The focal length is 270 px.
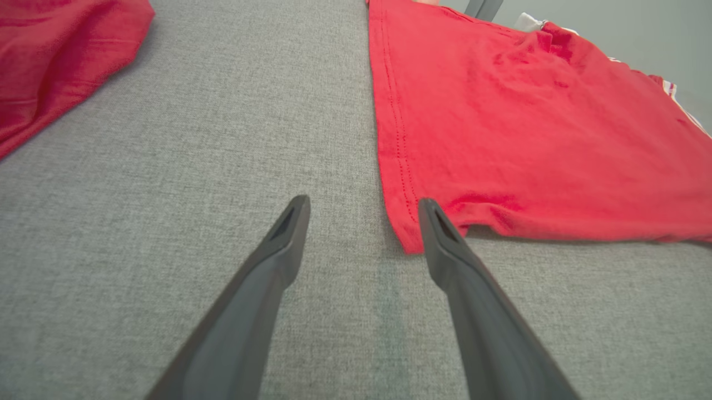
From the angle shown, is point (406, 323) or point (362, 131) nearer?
point (406, 323)

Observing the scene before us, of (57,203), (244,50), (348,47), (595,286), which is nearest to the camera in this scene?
(57,203)

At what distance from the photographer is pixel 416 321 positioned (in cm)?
11.7

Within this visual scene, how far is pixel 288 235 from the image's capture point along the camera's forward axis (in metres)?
0.08

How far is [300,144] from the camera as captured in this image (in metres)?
0.15

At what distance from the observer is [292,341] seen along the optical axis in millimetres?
105

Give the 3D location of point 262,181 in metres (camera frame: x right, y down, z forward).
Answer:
(-0.045, -0.004, 0.133)

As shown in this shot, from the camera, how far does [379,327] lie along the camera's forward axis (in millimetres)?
114

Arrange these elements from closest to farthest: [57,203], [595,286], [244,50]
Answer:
[57,203] < [595,286] < [244,50]

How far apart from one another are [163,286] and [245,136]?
0.262ft

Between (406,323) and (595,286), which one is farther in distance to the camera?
(595,286)

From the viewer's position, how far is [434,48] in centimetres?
23.1

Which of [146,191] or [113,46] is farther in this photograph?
[113,46]

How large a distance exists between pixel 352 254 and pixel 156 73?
15.5cm

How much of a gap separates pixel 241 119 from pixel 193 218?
6.1cm

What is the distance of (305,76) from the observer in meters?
0.18

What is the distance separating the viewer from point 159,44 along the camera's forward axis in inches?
6.68

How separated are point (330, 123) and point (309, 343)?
115mm

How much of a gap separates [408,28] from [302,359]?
0.26m

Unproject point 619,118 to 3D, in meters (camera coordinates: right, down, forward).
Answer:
(0.225, -0.061, 0.221)

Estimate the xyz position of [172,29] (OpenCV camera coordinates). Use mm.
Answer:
(-126, -111, 181)

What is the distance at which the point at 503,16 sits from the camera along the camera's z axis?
59.2 cm

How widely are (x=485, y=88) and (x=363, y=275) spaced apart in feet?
0.56
